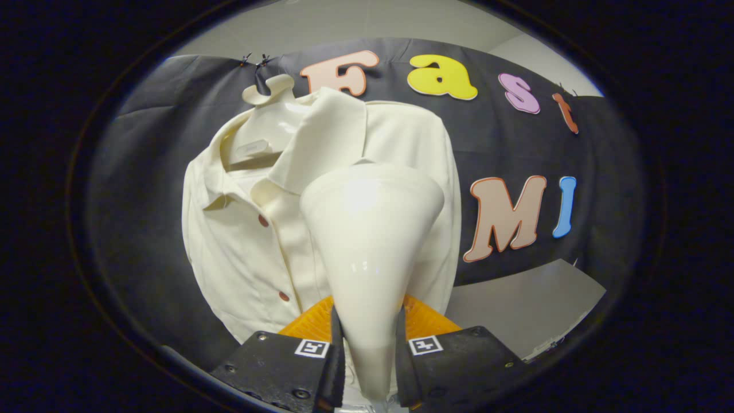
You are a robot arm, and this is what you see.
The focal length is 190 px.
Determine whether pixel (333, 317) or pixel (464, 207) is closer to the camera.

Pixel (333, 317).

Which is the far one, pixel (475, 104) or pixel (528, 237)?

Pixel (528, 237).

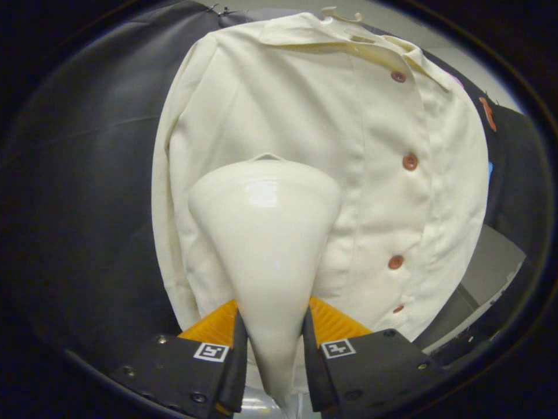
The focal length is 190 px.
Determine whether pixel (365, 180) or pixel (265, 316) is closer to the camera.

Pixel (265, 316).

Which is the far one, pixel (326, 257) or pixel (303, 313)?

Pixel (326, 257).

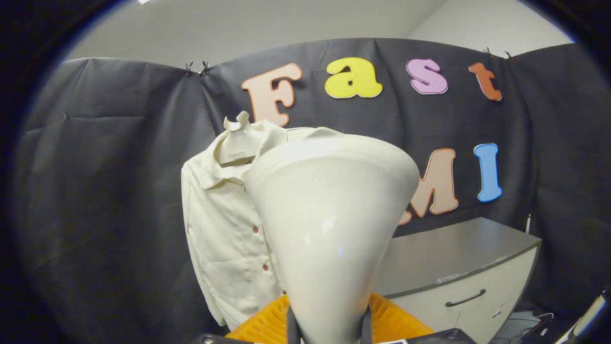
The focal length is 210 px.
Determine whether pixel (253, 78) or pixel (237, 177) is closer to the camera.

Pixel (237, 177).

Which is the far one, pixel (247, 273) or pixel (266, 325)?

Pixel (247, 273).

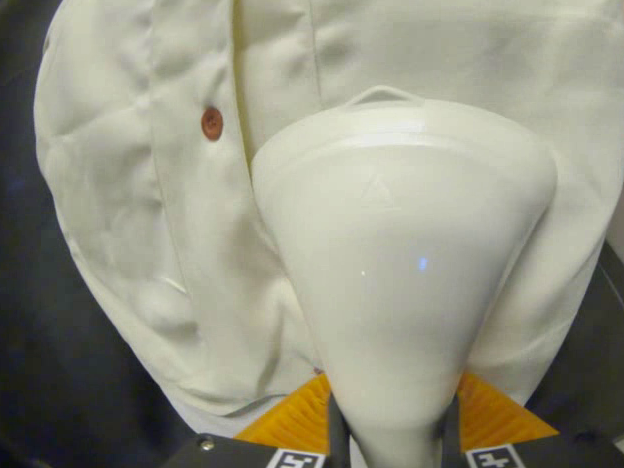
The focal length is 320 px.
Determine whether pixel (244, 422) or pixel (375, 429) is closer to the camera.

Pixel (375, 429).

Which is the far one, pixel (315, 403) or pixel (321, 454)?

Pixel (315, 403).

